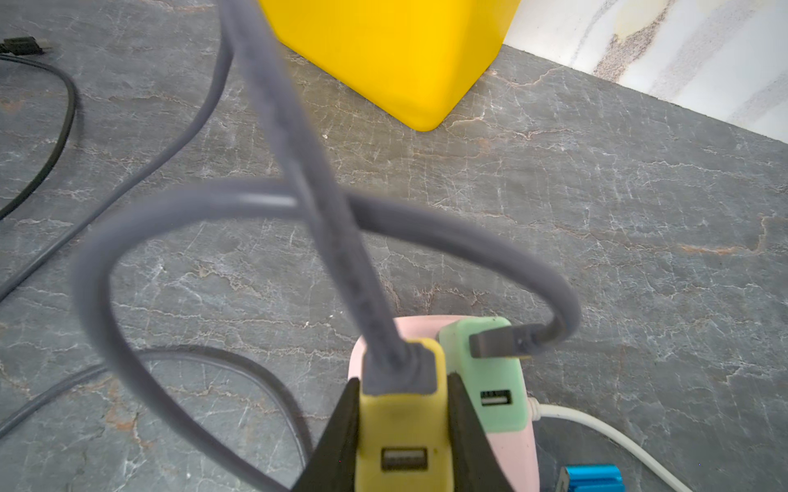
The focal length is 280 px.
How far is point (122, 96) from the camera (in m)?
0.236
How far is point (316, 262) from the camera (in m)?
0.195
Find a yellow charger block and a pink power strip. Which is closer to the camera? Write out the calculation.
Yellow charger block: pixel (403, 452), depth: about 7.4 cm
Pink power strip: pixel (513, 446), depth: about 13.4 cm
Compare the depths: 7.4 < 13.4
Closer: yellow charger block
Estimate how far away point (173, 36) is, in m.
0.271
